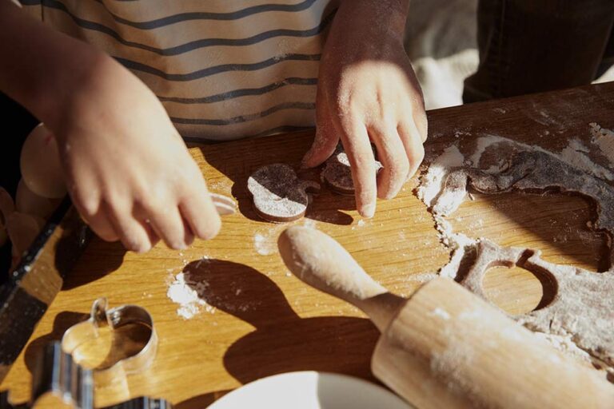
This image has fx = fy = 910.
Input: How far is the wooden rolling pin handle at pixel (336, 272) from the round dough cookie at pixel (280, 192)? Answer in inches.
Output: 4.7 inches or so.
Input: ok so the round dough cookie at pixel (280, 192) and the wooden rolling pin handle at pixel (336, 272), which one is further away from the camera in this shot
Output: Looks like the round dough cookie.
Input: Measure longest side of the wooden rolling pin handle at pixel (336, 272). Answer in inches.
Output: Estimated 3.5 inches.
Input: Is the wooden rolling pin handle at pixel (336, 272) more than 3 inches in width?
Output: No.
